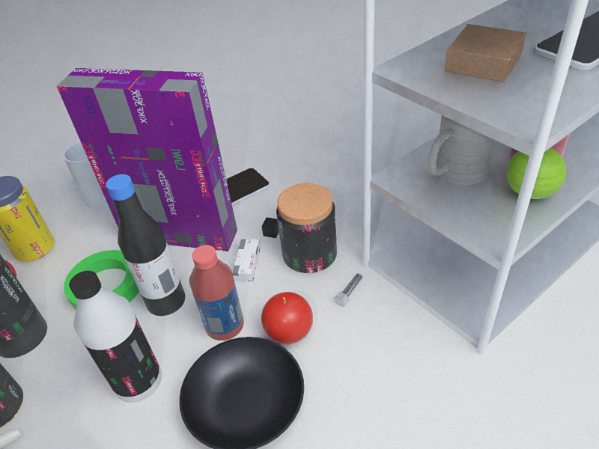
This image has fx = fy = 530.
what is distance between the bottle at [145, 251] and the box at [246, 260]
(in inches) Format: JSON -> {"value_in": 7.0}
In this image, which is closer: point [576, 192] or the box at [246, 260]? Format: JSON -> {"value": "point [576, 192]"}
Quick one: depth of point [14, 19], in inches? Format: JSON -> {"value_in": 67.2}
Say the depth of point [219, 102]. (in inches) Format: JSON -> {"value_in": 48.0}
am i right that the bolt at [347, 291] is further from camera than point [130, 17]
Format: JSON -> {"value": false}
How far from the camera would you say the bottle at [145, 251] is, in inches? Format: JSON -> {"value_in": 27.2}
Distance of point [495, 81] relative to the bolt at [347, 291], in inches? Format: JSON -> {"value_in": 14.0}
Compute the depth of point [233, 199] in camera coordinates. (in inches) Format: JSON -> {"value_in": 37.5}
